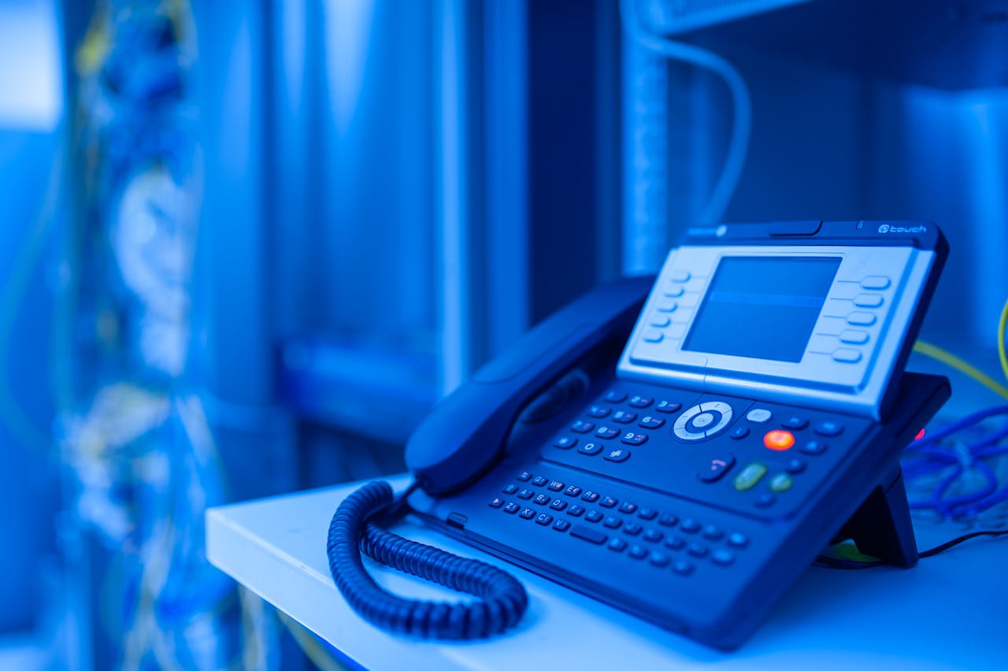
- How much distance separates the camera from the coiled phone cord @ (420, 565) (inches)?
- 23.9 in
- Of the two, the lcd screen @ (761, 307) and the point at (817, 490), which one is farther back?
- The lcd screen @ (761, 307)
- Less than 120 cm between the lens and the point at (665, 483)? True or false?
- True
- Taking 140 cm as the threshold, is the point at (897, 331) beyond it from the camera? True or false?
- False
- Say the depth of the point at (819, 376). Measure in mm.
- 596 mm
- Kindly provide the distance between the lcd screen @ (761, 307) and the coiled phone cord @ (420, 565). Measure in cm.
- 21.6 cm
